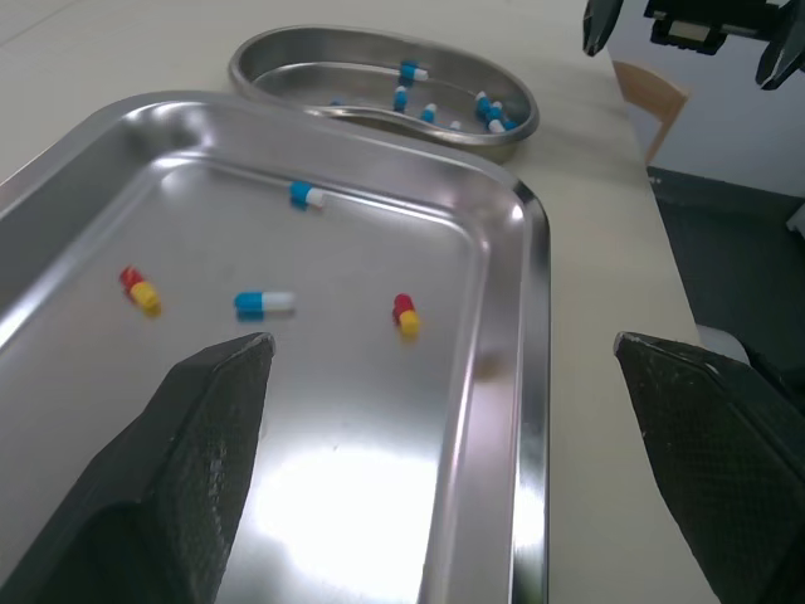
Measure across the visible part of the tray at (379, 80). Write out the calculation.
Actual span ≈ 18.5 cm
Endpoints: (242, 45), (537, 120)
Apparent span = √((537 − 242)² + (120 − 45)²) = 304 px
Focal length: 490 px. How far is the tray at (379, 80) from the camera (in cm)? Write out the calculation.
Depth = focal length × actual span ÷ apparent span = 490 × 18.5 ÷ 304 = 29.8 cm
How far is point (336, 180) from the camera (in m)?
0.253
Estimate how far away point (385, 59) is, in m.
0.336
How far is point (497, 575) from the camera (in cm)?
12.7
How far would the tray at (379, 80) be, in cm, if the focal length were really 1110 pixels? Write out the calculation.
Depth = focal length × actual span ÷ apparent span = 1110 × 18.5 ÷ 304 = 67.5 cm
